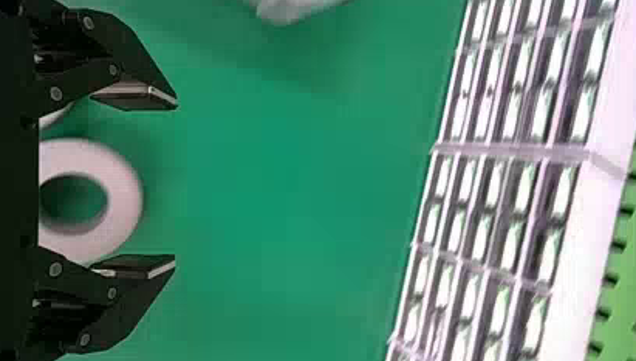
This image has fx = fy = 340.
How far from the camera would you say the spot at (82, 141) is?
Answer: It's roughly 10.2 in from the lens.
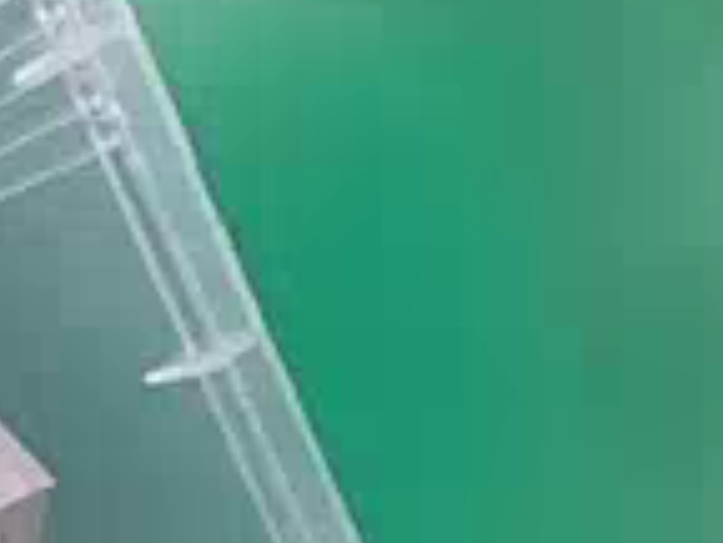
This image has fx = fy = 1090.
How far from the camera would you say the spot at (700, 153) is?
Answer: It's roughly 27.9 in from the lens.
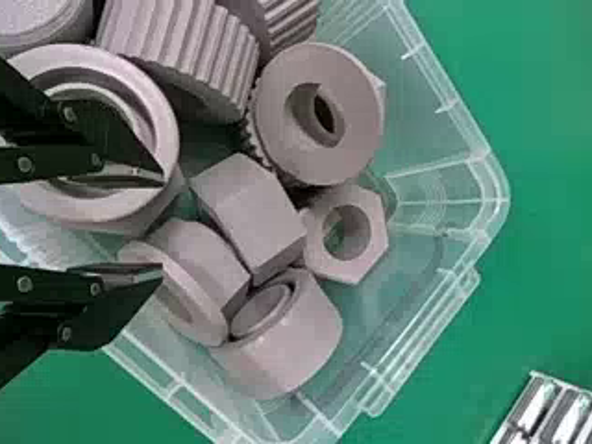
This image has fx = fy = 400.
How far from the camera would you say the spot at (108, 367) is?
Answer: It's roughly 13.2 in from the lens.
